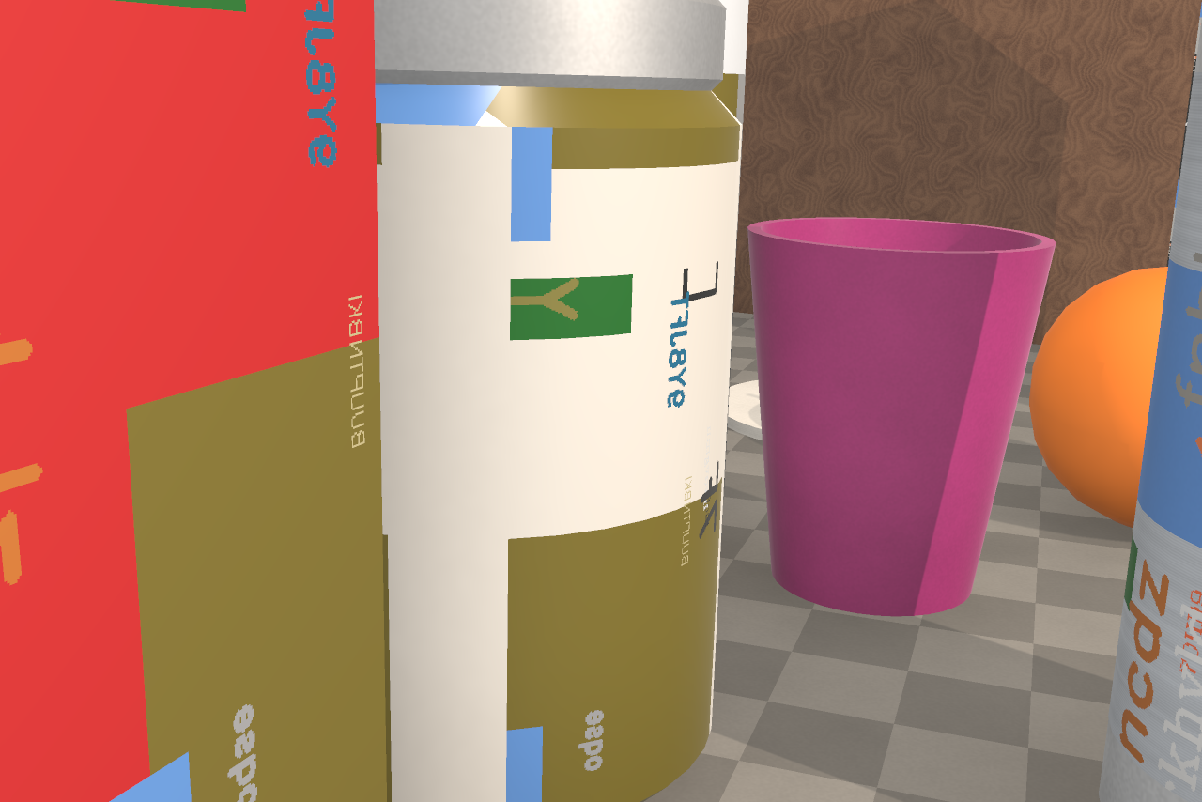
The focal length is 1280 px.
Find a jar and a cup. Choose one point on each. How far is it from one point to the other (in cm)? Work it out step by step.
Jar: pixel (551, 391), depth ≈ 18.3 cm
Cup: pixel (887, 400), depth ≈ 28.2 cm
Offset across the image ≈ 7.0 cm
Depth offset = 28.2 - 18.3 = 9.9 cm
Total distance = √(offset across the image² + depth offset²) = √(7.0² + 9.9²) = 12.1 cm
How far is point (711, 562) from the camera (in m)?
0.217
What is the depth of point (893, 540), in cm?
29.3
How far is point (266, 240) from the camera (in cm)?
12.8
